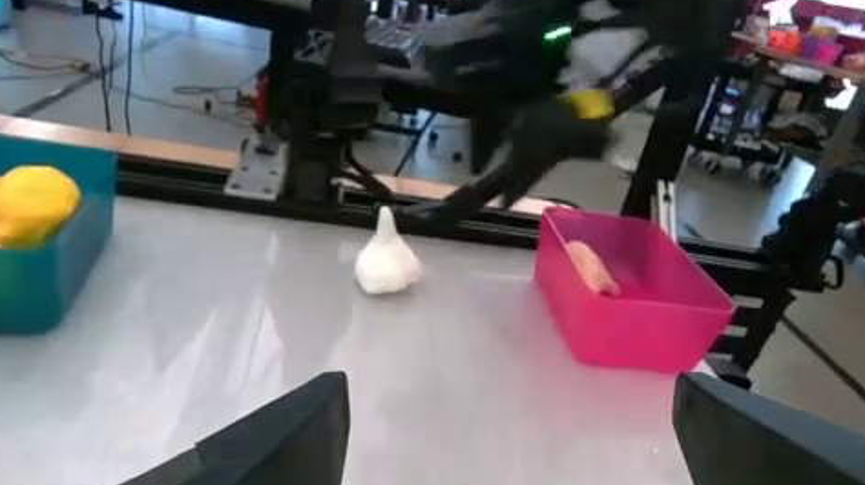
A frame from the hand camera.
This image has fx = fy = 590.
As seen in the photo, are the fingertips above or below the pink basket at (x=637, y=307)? Below.
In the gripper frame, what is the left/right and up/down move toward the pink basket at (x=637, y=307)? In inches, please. Right: 5.0 inches, down: 3.9 inches.
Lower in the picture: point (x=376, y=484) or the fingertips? Point (x=376, y=484).
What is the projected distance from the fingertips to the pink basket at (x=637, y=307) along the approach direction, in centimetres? Approximately 33.1 centimetres.
